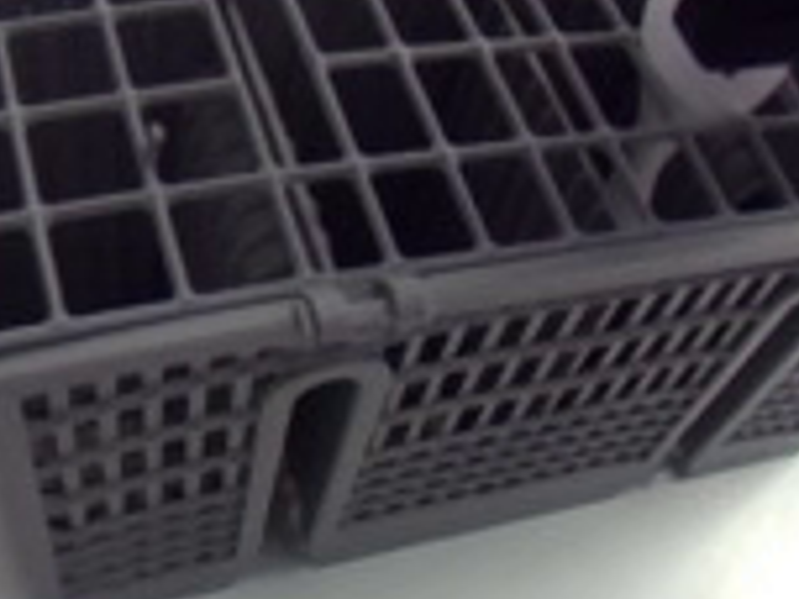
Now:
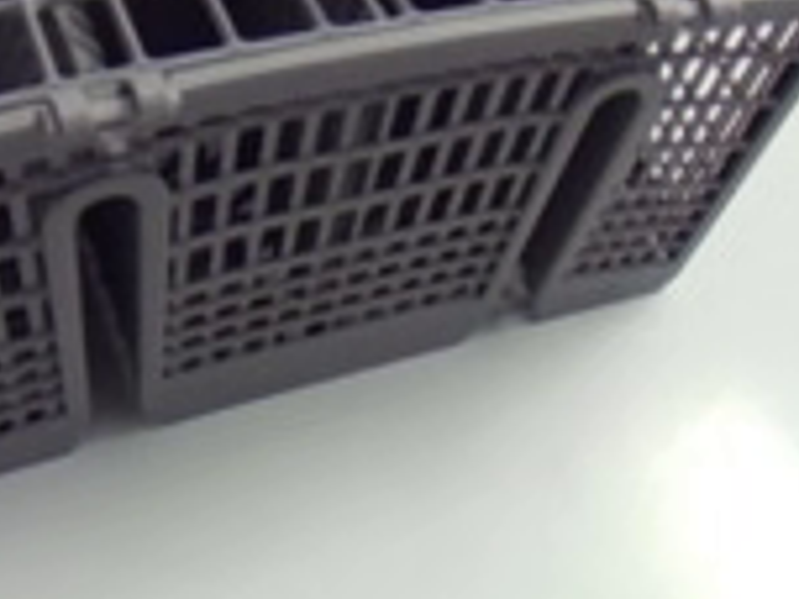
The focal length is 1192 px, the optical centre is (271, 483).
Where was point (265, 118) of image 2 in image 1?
[497, 315]
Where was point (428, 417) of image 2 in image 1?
[577, 568]
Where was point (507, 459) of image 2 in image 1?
out of view
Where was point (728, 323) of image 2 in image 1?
out of view
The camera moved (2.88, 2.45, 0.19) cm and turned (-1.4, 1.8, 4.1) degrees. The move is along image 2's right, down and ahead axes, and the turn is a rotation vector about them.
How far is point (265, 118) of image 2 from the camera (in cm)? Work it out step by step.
Same point in image 1: (497, 315)
Lens distortion: too large to triangulate
Depth: about 18.3 cm
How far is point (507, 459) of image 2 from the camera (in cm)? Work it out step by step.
Same point in image 1: out of view, so can't triangulate
Depth: about 27.9 cm
